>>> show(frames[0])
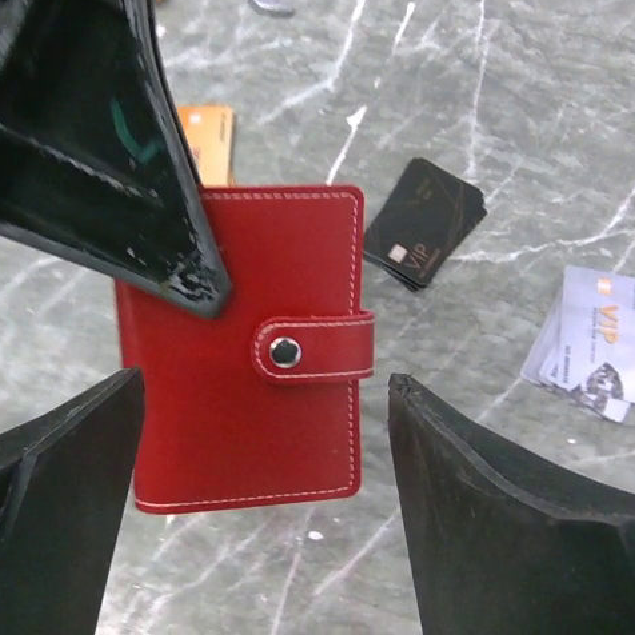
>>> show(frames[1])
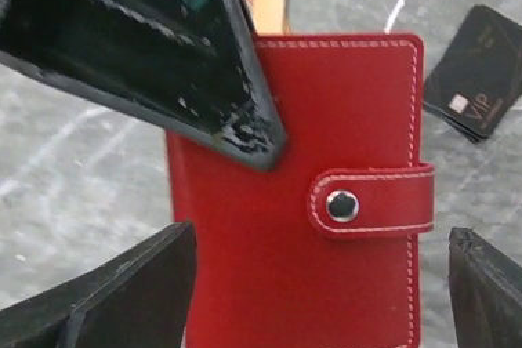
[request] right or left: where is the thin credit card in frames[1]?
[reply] Right.
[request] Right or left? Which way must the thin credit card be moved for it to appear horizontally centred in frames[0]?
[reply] Left.
